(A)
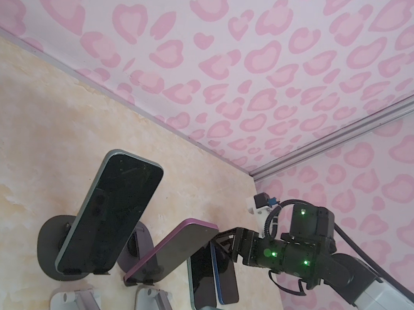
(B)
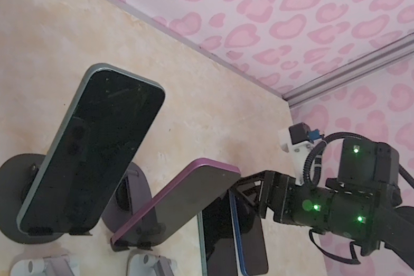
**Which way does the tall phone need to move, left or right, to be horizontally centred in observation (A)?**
Right.

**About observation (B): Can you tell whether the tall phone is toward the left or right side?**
Left.

